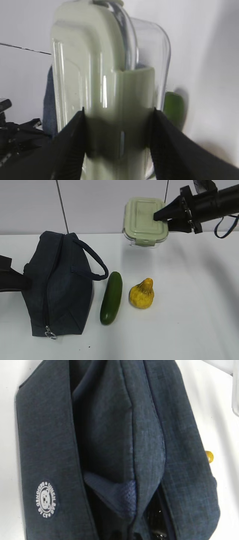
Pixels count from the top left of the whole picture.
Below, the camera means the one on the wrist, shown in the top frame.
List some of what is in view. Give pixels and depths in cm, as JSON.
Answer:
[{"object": "box", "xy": [101, 75], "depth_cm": 9.6}]

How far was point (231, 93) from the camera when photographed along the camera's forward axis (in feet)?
0.838

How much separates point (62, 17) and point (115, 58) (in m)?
0.064

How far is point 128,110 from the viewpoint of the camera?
0.312 feet

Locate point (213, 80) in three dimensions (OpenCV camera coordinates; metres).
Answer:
(0.140, -0.004, 0.279)

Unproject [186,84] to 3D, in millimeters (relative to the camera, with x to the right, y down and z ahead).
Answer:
(114, 3, 316)

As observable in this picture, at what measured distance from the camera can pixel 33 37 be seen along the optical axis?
0.712m

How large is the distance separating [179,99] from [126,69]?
0.246 metres

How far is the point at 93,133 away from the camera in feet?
0.350

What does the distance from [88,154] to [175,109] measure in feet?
0.727

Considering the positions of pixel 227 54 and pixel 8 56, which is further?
pixel 8 56

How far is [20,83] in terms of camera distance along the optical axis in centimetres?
72.7

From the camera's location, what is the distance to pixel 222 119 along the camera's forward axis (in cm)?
26.2

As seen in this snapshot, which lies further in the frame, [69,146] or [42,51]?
[42,51]

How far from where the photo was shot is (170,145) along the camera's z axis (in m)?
0.078

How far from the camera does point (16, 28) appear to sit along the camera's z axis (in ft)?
2.240

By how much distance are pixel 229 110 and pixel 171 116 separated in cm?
8.3

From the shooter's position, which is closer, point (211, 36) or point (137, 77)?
point (137, 77)
